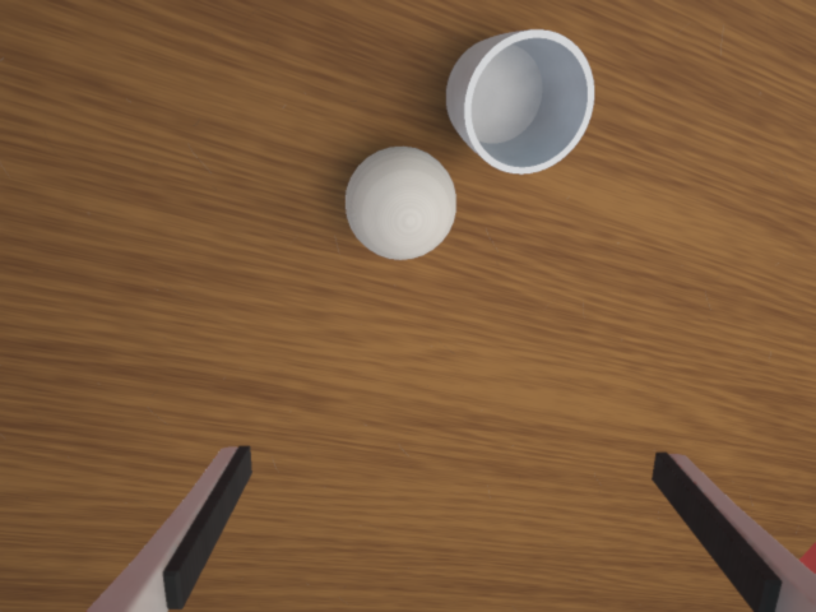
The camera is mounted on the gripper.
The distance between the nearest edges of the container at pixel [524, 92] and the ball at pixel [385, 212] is 1.9 cm.
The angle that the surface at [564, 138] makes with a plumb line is 2 degrees.
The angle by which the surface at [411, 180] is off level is 39 degrees.
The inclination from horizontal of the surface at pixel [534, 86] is 1 degree.
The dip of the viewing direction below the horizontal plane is 61 degrees.
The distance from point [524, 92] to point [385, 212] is 12.6 cm.
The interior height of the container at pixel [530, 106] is 5.5 cm.
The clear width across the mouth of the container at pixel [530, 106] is 6.4 cm.
